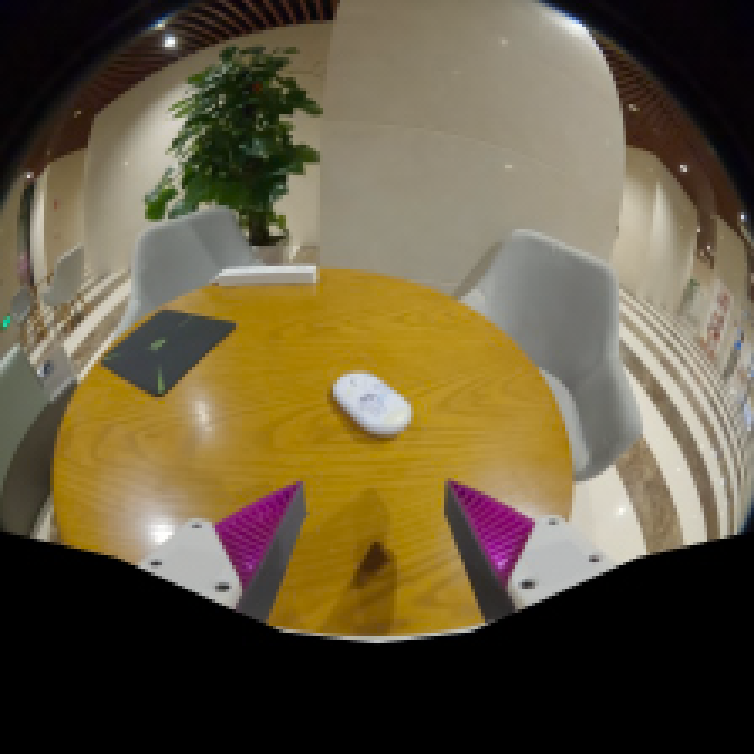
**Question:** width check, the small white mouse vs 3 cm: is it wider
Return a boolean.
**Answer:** True

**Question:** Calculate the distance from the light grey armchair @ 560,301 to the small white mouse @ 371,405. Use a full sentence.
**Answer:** The 3D distance between the light grey armchair @ 560,301 and the small white mouse @ 371,405 comes to 93.6 cm.

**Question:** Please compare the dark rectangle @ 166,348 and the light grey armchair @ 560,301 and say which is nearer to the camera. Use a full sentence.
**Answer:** In the comparison between the dark rectangle @ 166,348 and the light grey armchair @ 560,301, the closer to the camera is the dark rectangle.

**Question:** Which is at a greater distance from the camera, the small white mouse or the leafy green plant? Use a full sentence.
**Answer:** For the small white mouse versus the leafy green plant, the deeper object is the leafy green plant.

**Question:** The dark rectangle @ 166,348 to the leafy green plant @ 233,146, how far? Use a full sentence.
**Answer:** Measured point to point, the dark rectangle @ 166,348 and the leafy green plant @ 233,146 are 129.7 cm apart.

